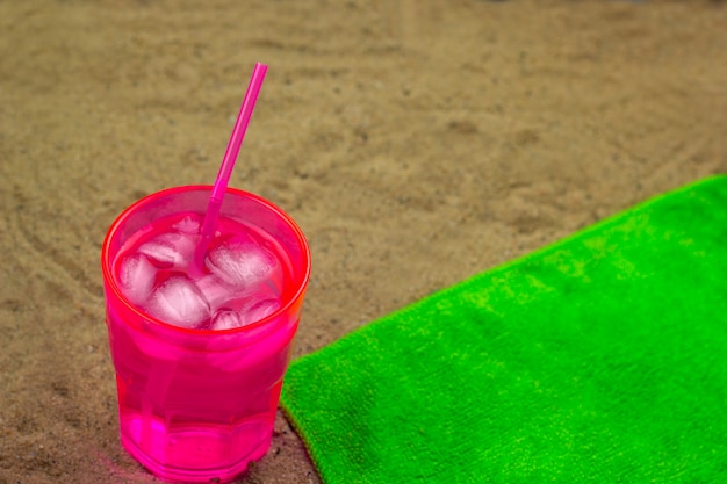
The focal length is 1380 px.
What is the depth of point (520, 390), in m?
0.71
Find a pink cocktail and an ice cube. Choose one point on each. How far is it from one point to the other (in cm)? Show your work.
Pink cocktail: at (201, 327), depth ≈ 58.7 cm
Ice cube: at (240, 262), depth ≈ 60.4 cm
Offset in the image plane ≈ 3.1 cm
Depth offset = 60.4 - 58.7 = 1.7 cm
Total distance = √(offset in the image plane² + depth offset²) = √(3.1² + 1.7²) = 3.5 cm
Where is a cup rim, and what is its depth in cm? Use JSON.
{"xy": [196, 331], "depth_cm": 56.1}
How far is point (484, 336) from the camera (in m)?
0.73
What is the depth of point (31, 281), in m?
0.73
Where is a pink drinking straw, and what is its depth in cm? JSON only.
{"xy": [229, 163], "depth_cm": 58.6}
